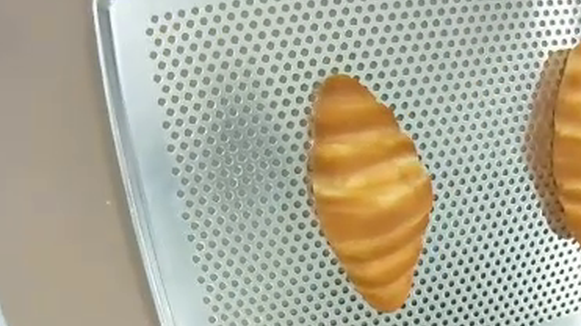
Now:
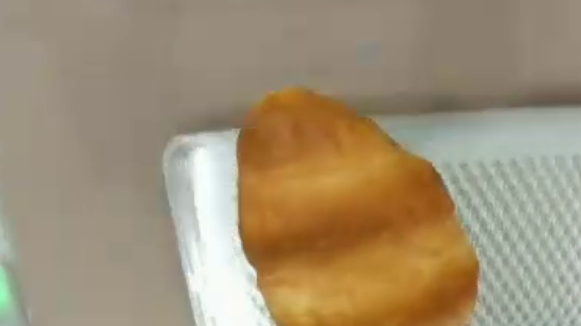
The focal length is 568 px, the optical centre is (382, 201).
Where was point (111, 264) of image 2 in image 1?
[44, 109]
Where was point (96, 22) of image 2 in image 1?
out of view
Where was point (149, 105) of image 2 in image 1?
out of view
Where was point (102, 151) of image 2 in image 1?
[42, 8]
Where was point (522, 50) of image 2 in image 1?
out of view
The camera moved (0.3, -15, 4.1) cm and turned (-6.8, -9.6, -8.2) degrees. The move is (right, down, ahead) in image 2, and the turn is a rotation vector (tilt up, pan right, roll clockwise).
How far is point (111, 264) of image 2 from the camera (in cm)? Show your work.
In image 1: (44, 109)
Lens distortion: too large to triangulate
Estimated depth ≈ 27.6 cm
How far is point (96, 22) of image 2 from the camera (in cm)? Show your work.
In image 1: out of view, so can't triangulate
Estimated depth ≈ 23.3 cm
